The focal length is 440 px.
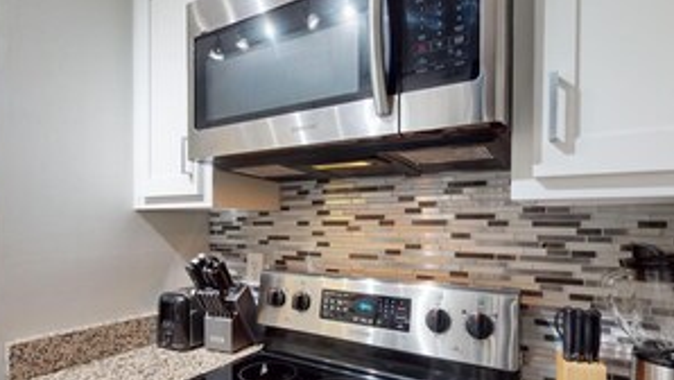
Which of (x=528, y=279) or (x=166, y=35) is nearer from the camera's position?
(x=528, y=279)

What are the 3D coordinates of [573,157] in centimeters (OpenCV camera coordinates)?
(38, -5, 73)

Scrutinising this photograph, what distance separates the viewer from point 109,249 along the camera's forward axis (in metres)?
1.33

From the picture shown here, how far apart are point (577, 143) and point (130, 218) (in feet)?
4.16

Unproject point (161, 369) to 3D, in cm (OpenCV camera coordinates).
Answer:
(-49, 51, 117)

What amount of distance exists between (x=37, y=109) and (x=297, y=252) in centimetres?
83

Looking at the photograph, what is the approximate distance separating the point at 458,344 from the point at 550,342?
0.75 feet

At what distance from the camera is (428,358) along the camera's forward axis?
1029mm

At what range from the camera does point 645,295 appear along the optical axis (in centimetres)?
93

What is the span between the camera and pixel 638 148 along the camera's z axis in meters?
0.68

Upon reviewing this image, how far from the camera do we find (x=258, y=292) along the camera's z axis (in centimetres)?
137

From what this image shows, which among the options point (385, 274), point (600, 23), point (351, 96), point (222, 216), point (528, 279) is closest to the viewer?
point (600, 23)

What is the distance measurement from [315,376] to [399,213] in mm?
503

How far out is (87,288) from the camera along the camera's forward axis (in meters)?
1.26

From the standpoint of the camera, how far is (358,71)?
877 mm

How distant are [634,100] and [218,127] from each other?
84 cm

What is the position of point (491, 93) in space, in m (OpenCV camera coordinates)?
(0.25, -0.15, 0.73)

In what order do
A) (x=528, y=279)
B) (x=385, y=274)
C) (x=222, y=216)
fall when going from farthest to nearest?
(x=222, y=216) → (x=385, y=274) → (x=528, y=279)

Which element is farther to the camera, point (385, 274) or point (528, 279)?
point (385, 274)

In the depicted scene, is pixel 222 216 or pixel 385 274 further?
pixel 222 216

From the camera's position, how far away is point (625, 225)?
0.97m

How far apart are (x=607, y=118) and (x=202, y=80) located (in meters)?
0.90

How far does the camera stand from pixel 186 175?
4.14ft
